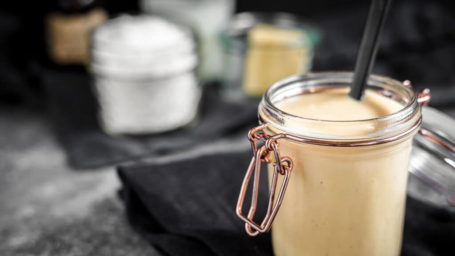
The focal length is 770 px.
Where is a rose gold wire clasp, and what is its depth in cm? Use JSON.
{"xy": [256, 166], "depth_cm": 39.5}
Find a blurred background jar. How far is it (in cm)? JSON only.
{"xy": [144, 75], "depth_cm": 55.9}
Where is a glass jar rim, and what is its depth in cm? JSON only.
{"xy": [337, 82], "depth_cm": 43.1}
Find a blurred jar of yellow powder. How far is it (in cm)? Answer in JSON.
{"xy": [265, 51], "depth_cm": 61.5}
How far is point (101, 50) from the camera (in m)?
0.57
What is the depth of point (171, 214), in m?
0.45
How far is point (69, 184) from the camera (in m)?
0.51
